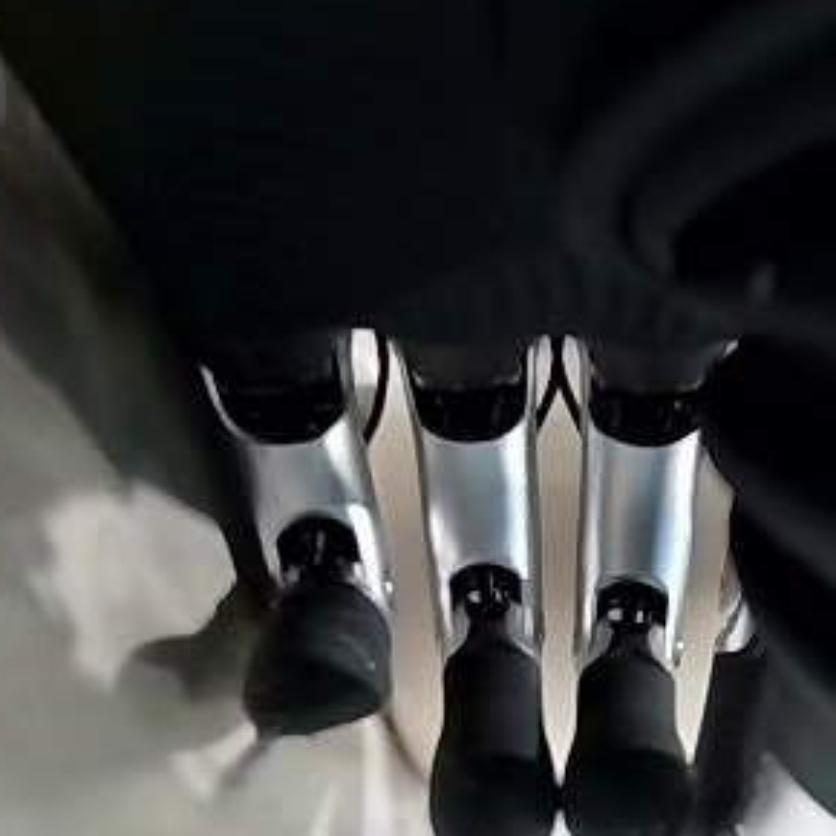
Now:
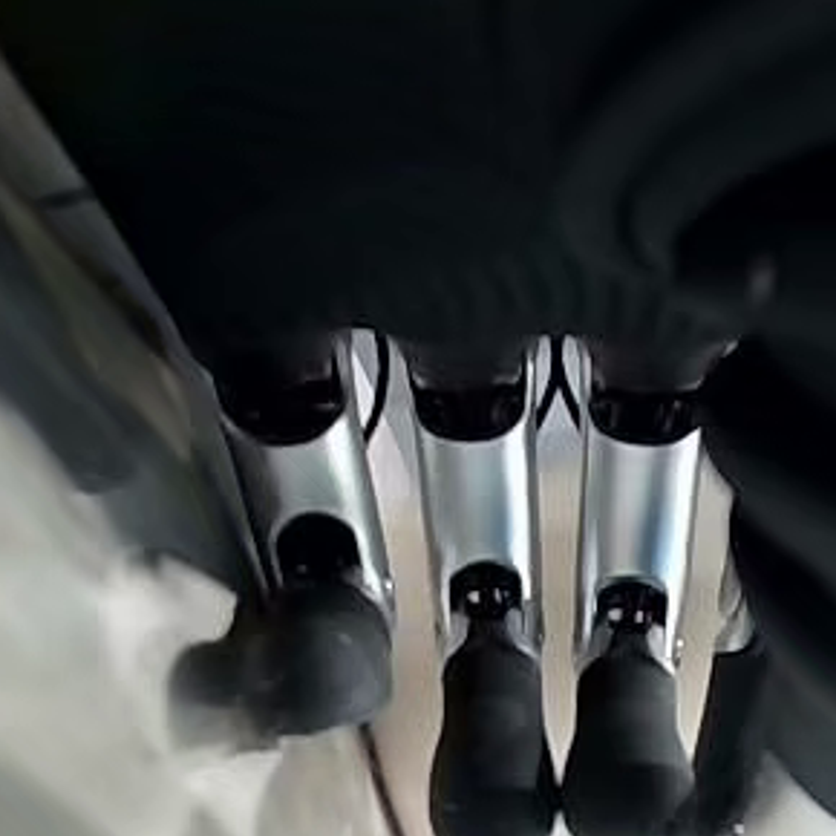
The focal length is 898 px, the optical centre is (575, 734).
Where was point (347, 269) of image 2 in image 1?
on the gripper
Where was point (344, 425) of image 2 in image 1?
on the gripper
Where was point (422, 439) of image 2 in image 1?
on the gripper
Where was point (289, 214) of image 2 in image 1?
on the gripper
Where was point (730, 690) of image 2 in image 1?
on the gripper
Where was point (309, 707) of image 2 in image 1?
on the gripper
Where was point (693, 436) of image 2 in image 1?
on the gripper
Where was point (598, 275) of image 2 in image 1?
on the gripper
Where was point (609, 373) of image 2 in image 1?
on the gripper
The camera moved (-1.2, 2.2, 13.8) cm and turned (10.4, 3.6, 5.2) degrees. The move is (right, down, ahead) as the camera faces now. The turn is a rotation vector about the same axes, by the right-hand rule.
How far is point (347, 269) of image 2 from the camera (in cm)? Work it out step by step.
Match in image 1: it moves with the camera, so can't triangulate
Estimated depth ≈ 7.0 cm
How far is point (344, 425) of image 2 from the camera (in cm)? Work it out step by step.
Match in image 1: it moves with the camera, so can't triangulate
Estimated depth ≈ 11.2 cm
